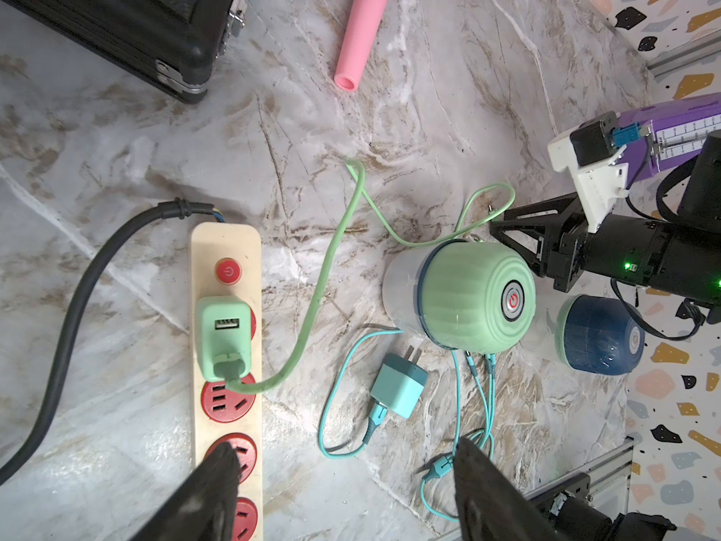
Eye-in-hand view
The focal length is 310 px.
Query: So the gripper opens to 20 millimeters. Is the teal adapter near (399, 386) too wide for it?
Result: Yes
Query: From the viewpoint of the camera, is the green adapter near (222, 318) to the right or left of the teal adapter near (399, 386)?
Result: Left
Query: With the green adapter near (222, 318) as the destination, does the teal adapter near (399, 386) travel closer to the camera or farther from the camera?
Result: Closer
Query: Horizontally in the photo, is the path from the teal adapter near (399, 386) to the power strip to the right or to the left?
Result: Left
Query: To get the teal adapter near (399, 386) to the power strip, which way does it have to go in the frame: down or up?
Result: Up
